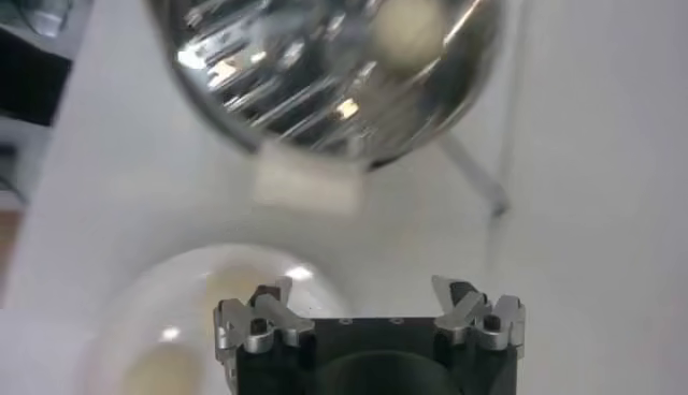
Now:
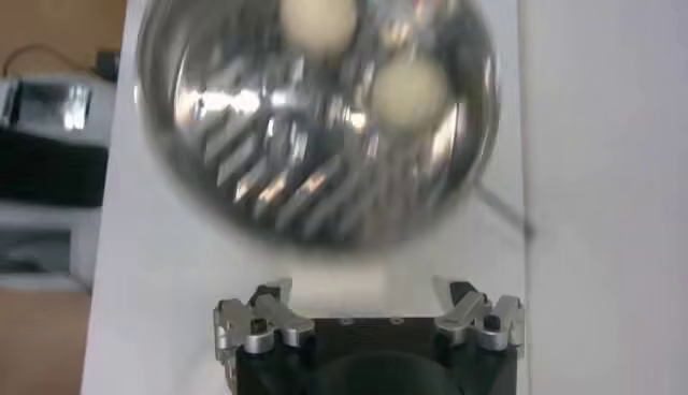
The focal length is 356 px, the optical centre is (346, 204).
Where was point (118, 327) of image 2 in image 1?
[58, 224]
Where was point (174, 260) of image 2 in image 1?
[135, 166]
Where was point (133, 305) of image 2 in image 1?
[80, 204]
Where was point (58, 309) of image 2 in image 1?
out of view
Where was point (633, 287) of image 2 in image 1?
[583, 283]
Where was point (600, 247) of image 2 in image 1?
[560, 240]
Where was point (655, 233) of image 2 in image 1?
[610, 237]
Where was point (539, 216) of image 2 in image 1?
[509, 198]
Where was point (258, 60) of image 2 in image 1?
out of view
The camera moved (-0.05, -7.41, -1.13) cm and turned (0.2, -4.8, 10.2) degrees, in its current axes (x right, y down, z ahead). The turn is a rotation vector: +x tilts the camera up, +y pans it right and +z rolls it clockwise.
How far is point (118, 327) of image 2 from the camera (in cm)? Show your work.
Match in image 1: (58, 224)
Lens distortion: small
Corrected for the turn = (58, 224) rotated by (-0.2, 4.8, -10.2) degrees = (112, 269)
Shift in y = 269 − 327 = -58 px
Pixels from centre = 269 − 204 = 65 px
Depth = (focal length × move down − pixels from centre × move ahead) ÷ shift = (356 × (-7.41) − 65 × (-1.13)) ÷ (-58) = (-2637.96 − (-73.45)) ÷ (-58) = -2564.51 ÷ (-58) = 44.2 cm
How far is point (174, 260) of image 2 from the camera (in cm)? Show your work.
Match in image 1: (135, 166)
Lens distortion: small
Corrected for the turn = (135, 166) rotated by (-0.2, 4.8, -10.2) degrees = (170, 203)
Shift in y = 203 − 260 = -57 px
Pixels from centre = 203 − 204 = -1 px
Depth = (focal length × move down − pixels from centre × move ahead) ÷ shift = (356 × (-7.41) − (-1) × (-1.13)) ÷ (-57) = (-2637.96 − 1.13) ÷ (-57) = -2639.09 ÷ (-57) = 46.3 cm
